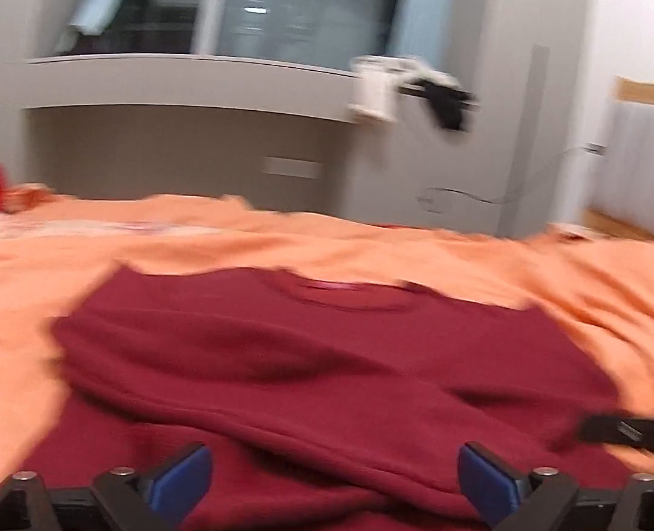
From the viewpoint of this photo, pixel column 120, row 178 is 2.140m away.
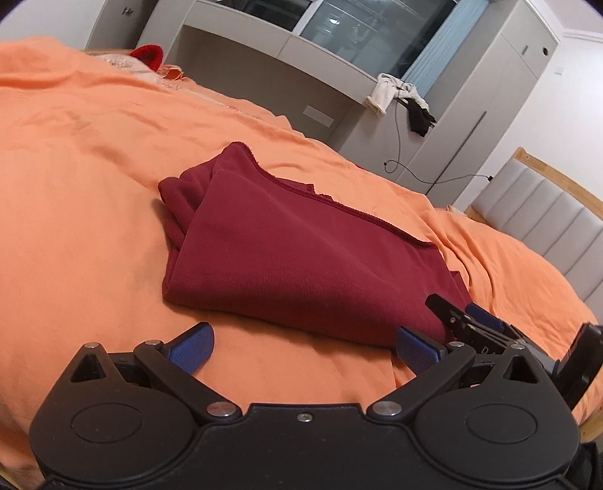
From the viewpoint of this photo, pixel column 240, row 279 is 0.161m away.
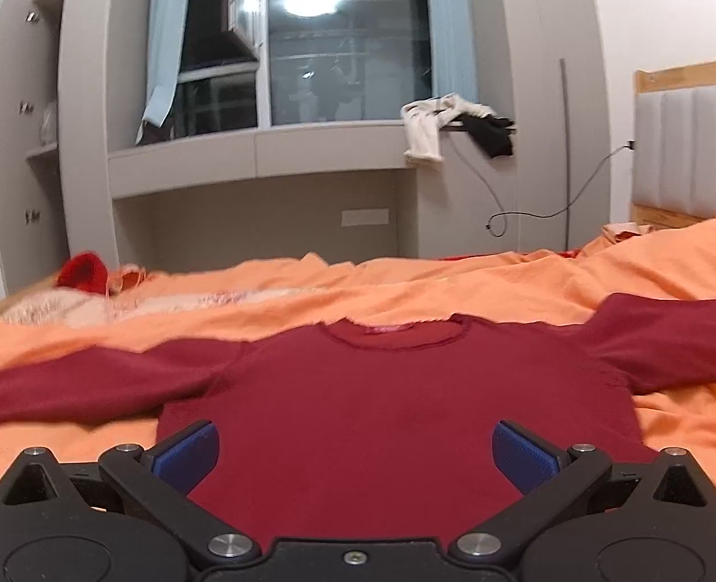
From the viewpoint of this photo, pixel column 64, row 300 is 0.829m away.
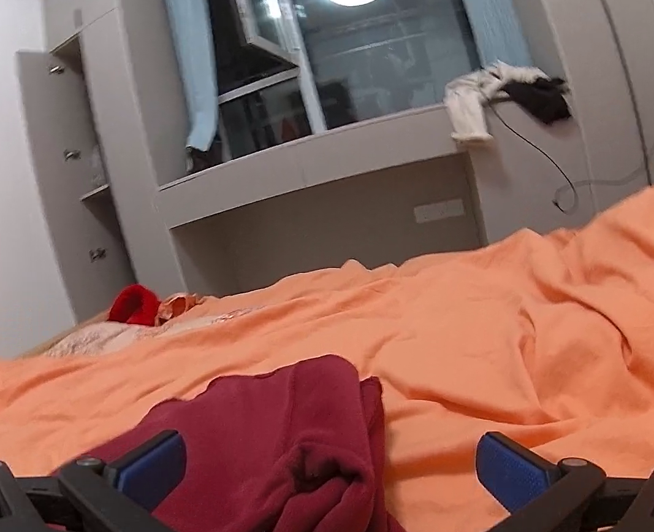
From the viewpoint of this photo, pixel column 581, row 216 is 1.605m away.
